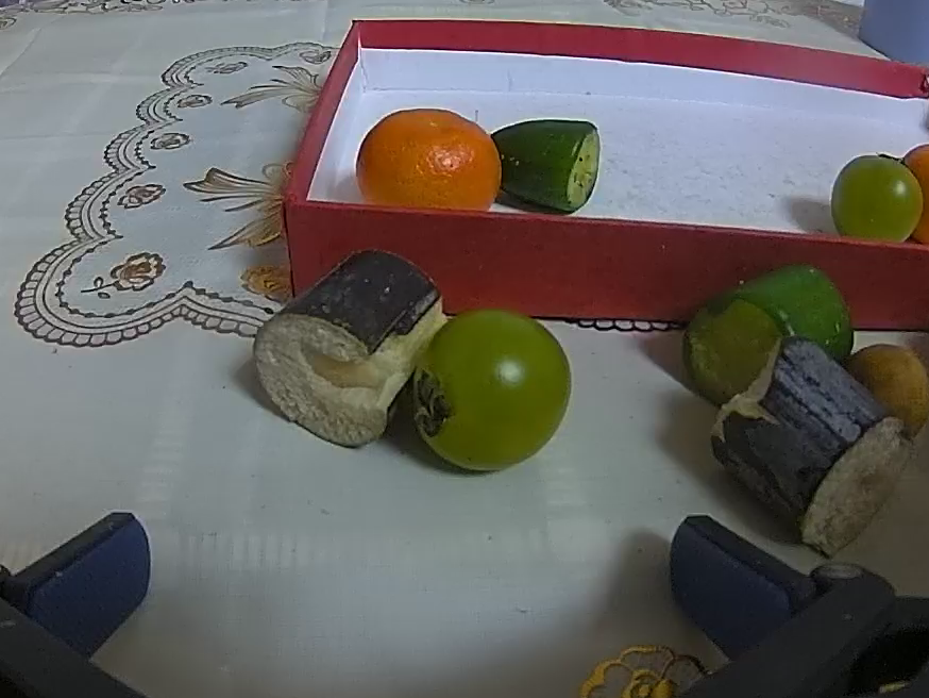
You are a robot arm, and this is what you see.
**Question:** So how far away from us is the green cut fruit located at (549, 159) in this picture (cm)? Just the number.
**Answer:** 24.1

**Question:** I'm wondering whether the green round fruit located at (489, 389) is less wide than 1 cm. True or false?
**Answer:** False.

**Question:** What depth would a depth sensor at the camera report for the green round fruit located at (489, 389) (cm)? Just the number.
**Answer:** 15.5

